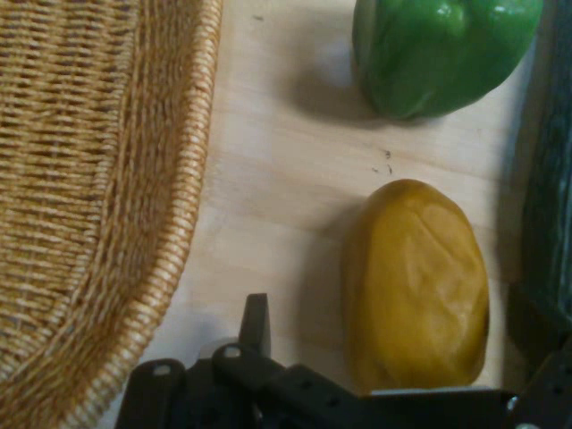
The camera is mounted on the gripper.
- Where in the image can you see the yellow potato?
- (416,281)
- If I'm looking through this camera, how far away is point (130,247)? Tell me briefly.
- The estimated depth of point (130,247) from the camera is 234 mm.
